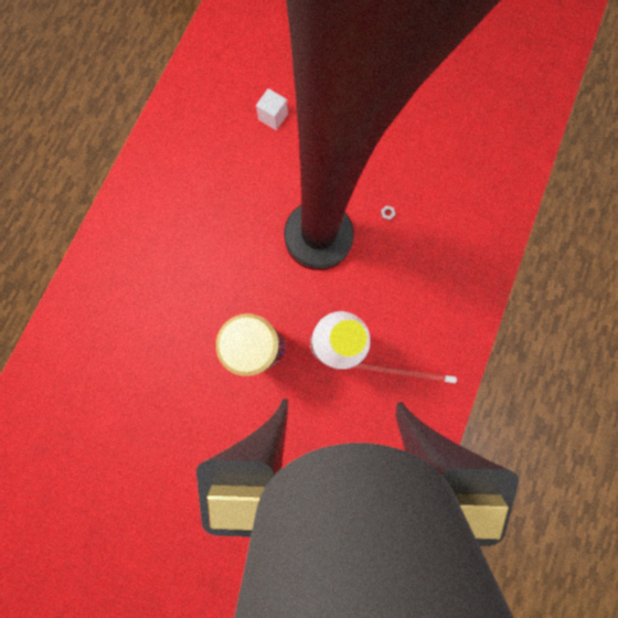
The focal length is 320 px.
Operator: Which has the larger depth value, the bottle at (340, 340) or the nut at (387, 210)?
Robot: The nut.
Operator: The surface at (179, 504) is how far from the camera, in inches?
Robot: Around 15.0 inches.
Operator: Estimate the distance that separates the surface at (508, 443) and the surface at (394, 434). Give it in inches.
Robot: Around 38.9 inches.
